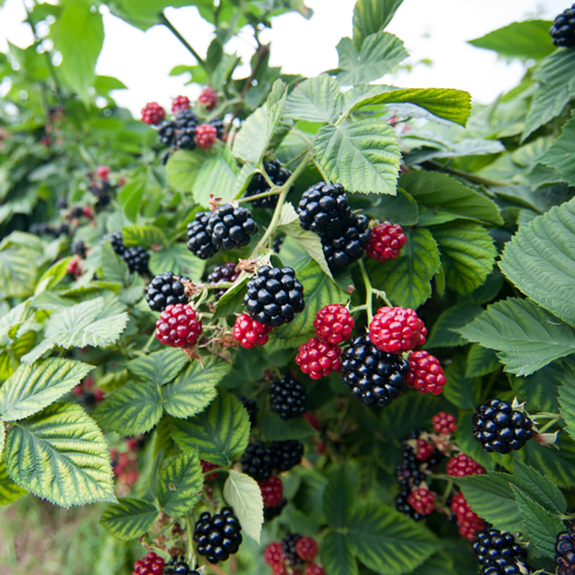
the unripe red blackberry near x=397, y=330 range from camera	15.8 cm.
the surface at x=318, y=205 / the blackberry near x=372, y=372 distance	6.6 cm.
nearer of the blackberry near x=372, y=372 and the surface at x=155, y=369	The blackberry near x=372, y=372.
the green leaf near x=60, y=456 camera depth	18.4 cm.
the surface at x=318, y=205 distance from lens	17.1 cm.
